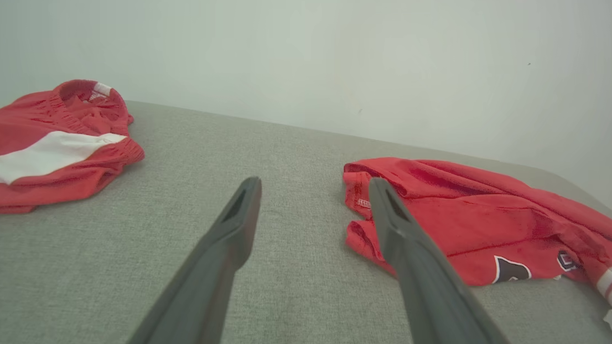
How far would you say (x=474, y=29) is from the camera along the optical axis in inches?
23.27

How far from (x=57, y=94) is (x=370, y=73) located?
0.56 metres

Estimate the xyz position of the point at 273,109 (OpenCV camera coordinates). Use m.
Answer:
(-0.076, -0.148, 0.643)

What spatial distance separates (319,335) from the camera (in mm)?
181

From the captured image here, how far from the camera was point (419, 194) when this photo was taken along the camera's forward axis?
26.9 cm

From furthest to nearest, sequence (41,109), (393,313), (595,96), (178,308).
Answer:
1. (595,96)
2. (41,109)
3. (393,313)
4. (178,308)

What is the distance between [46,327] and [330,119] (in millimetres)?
605

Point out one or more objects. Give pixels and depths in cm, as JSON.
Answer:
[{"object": "red-and-white garment", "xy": [34, 149], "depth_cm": 23.2}]

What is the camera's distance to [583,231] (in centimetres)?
26.1

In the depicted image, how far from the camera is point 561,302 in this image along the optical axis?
249 mm

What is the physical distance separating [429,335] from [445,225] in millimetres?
220

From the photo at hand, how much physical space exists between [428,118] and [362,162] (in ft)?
1.57

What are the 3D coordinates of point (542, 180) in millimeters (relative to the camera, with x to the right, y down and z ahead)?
(470, 17, 518)

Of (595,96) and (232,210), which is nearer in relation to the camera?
(232,210)

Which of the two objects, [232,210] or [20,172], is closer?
[232,210]

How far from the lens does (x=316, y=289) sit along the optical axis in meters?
0.21

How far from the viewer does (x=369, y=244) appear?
0.23 meters

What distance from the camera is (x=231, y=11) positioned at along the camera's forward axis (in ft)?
1.75
